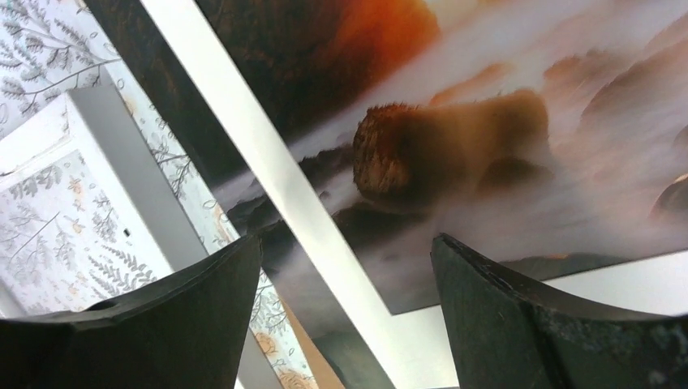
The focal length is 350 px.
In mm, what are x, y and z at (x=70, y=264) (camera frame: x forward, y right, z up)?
(297, -237, -57)

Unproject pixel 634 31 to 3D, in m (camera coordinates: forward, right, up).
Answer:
(0.098, 0.081, 0.047)

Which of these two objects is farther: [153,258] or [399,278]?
[153,258]

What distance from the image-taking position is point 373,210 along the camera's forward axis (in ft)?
0.512

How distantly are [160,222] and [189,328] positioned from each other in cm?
13.2

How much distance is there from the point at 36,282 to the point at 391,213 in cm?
38.0

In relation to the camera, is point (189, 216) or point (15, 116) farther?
point (15, 116)

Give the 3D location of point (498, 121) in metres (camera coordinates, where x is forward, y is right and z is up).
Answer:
(0.121, 0.052, 0.027)

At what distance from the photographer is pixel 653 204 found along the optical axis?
0.114 metres

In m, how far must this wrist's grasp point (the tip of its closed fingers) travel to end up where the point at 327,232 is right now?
0.024

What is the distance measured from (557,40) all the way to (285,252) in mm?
149

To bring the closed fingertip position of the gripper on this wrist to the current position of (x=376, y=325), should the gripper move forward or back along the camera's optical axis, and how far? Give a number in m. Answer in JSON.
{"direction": "forward", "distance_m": 0.036}

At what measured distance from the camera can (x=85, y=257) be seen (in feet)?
0.925

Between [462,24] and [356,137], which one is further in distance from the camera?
[356,137]

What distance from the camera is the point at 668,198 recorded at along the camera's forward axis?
11.2 cm

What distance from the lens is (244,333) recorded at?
127 millimetres

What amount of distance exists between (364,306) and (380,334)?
0.019 m

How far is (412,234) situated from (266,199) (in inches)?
2.96

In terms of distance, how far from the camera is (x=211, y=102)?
0.545ft

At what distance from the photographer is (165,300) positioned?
0.262 feet

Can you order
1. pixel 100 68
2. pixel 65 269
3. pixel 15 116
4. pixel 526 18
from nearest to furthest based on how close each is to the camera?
pixel 526 18, pixel 100 68, pixel 15 116, pixel 65 269

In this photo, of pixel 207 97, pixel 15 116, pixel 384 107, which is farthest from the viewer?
pixel 15 116

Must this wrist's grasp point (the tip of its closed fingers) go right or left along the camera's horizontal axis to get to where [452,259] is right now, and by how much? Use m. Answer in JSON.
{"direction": "right", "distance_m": 0.037}

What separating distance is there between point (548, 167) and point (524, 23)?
0.157 feet

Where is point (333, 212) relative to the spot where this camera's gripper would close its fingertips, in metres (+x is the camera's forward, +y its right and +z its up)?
(0.016, -0.006, 0.012)

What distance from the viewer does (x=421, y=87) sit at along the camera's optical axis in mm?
127

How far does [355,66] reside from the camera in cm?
13.2
